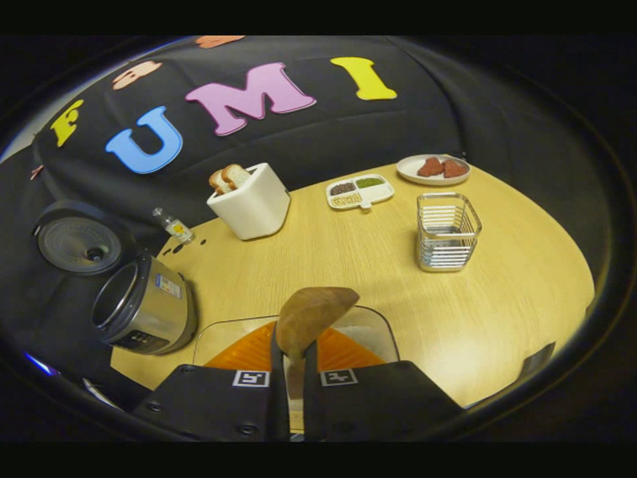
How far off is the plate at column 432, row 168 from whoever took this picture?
425 mm
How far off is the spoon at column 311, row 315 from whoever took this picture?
100 mm
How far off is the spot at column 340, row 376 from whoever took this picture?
64 mm
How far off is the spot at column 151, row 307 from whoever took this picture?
191 mm
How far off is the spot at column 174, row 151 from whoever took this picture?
485 mm
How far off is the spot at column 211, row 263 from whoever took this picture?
441 mm
